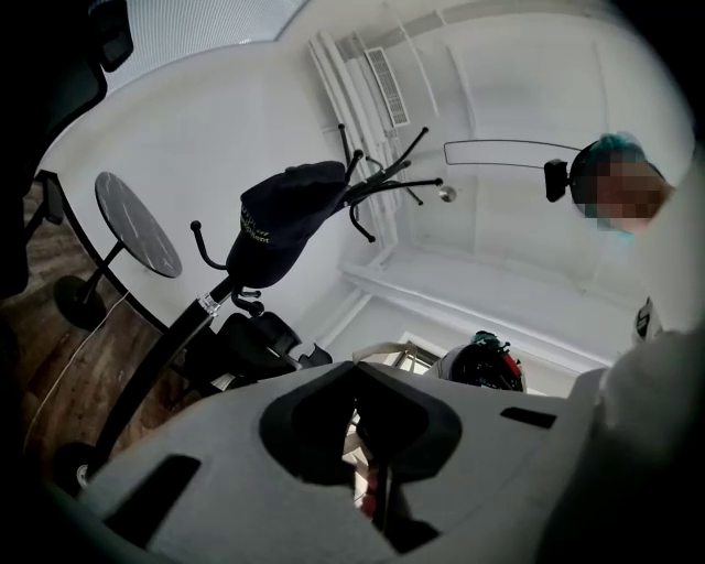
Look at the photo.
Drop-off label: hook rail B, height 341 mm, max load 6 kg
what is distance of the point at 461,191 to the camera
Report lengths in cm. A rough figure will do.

167 cm

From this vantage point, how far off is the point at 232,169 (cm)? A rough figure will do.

112 cm

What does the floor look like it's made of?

It looks like dark brown wood or wood-look planks.

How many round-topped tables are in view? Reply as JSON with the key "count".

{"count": 1}

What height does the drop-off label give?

341 mm

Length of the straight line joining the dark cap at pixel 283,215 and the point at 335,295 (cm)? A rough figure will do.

212 cm

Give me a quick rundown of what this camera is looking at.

It's a tilted wide-angle view of a white-walled room with a dark wood-look floor. A black coat stand with a cap on it stands near a small round table and some black chairs, and a person with a blurred face is at the right. A pale grey panel with black parts fills the bottom of the frame.

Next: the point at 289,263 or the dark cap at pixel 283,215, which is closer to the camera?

The dark cap at pixel 283,215

